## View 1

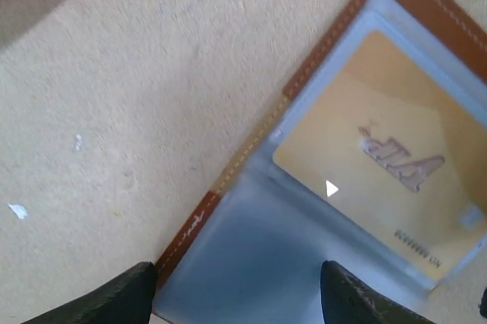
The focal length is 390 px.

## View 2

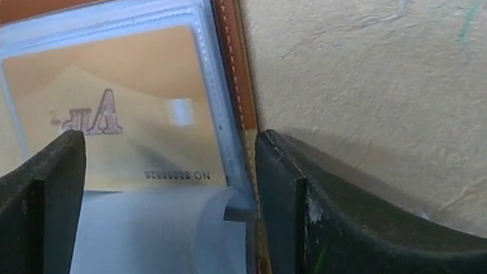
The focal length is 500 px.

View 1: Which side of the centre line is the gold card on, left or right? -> Right.
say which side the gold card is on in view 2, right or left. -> Left.
